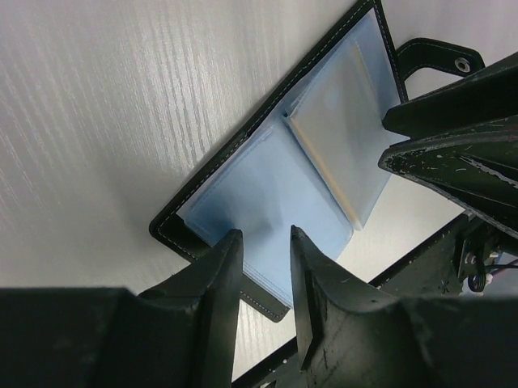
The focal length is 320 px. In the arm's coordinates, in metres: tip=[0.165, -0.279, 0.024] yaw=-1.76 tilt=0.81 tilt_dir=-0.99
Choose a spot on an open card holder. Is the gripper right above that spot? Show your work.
Open card holder: pixel (243, 182)
Going straight down, the gripper lands at: (256, 230)
Gap right in the picture: about -0.007 m
Gap up in the picture: about 0.025 m
Picture right, in the arm's axes = (cos(yaw), sin(yaw)) = (cos(-1.76), sin(-1.76)) = (-0.188, -0.982)
Picture up, in the arm's axes = (-sin(yaw), cos(yaw)) = (0.982, -0.188)
Move = gap right * picture right + gap up * picture up = -0.007 * (-0.188, -0.982) + 0.025 * (0.982, -0.188) = (0.026, 0.002) m
Target = tip + move = (0.165, -0.279) + (0.026, 0.002) = (0.191, -0.277) m
Distance to move = sqrt(0.026^2 + 0.002^2) = 0.026 m
Lined up (within 0.02 m)? 0.026 >= 0.02, so no
